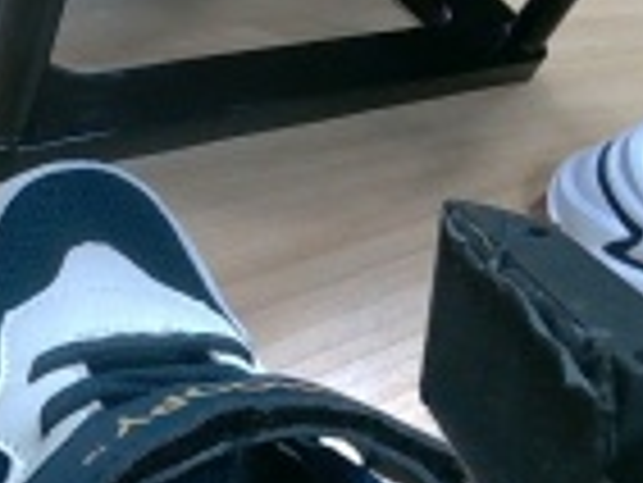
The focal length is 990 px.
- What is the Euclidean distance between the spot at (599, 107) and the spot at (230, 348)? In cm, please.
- ~30.3 centimetres
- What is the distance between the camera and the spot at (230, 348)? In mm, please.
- 197 millimetres, roughly.
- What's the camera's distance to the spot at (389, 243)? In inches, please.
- Roughly 13.2 inches from the viewpoint.
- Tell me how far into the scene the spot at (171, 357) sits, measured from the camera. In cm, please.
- That's 19.0 centimetres.
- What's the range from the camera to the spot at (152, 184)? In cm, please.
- Roughly 30.6 centimetres from the viewpoint.
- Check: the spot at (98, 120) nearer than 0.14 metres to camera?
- no
